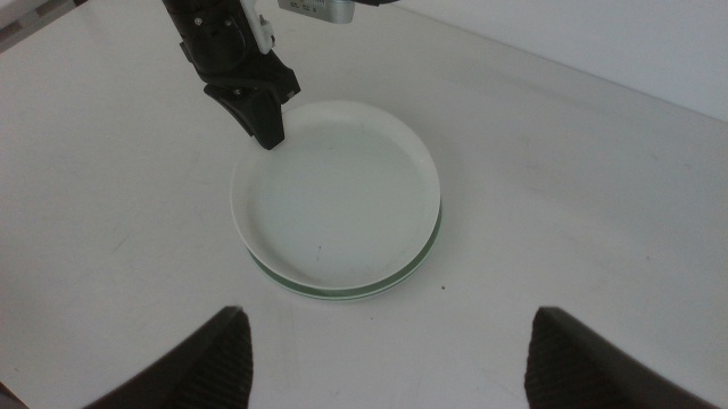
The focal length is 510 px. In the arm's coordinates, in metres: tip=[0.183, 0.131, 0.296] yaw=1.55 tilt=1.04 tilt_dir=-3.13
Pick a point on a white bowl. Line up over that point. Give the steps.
White bowl: pixel (340, 205)
Going straight down, the gripper lands: below the image
Gap right in the image ≈ -0.044 m
Gap up in the image ≈ 0.264 m
Image right, in the arm's axes = (cos(yaw), sin(yaw)) = (cos(1.55), sin(1.55)) = (0.021, 1.000)
Image up, in the arm's axes = (-sin(yaw), cos(yaw)) = (-1.000, 0.021)
Move = gap right * image right + gap up * image up = -0.044 * (0.021, 1.000) + 0.264 * (-1.000, 0.021) = (-0.265, -0.038) m
Target = tip + move = (0.183, 0.131) + (-0.265, -0.038) = (-0.082, 0.093) m
Length of the move = sqrt((-0.265)^2 + (-0.038)^2) = 0.268 m
Lined up before moving (within 0.02 m)? 0.268 >= 0.02, so no
